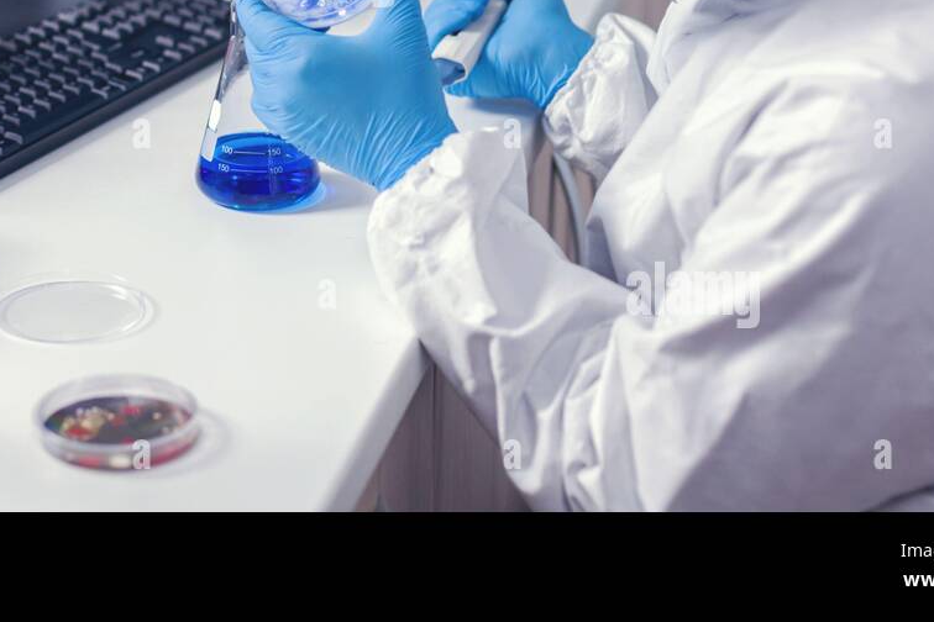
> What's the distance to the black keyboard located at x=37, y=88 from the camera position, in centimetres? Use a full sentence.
From the viewpoint of this photo, the black keyboard located at x=37, y=88 is 193.5 cm away.
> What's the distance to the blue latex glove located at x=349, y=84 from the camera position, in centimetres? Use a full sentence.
From the viewpoint of this photo, the blue latex glove located at x=349, y=84 is 178.1 cm away.
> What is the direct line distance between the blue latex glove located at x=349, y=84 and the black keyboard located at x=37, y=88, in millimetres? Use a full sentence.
The distance from the blue latex glove located at x=349, y=84 to the black keyboard located at x=37, y=88 is 286 mm.
